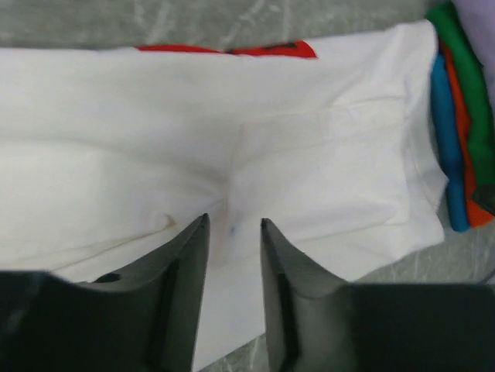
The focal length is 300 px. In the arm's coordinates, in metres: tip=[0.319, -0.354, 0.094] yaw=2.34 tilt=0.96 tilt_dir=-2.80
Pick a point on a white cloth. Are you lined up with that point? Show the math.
White cloth: at (178, 120)
Spot straight below the gripper: (183, 208)
Error right in the image ≈ -0.006 m
Error up in the image ≈ 0.061 m
Image right, in the arm's axes = (cos(yaw), sin(yaw)) = (cos(2.34), sin(2.34)) = (-0.696, 0.718)
Image up, in the arm's axes = (-sin(yaw), cos(yaw)) = (-0.718, -0.696)
Move = error right * image right + error up * image up = -0.006 * (-0.696, 0.718) + 0.061 * (-0.718, -0.696) = (-0.040, -0.047) m
New position = tip + move = (0.319, -0.354) + (-0.040, -0.047) = (0.279, -0.401) m
Distance to move = sqrt((-0.040)^2 + (-0.047)^2) = 0.062 m
Lined up (within 0.02 m)? 0.062 >= 0.02, so no
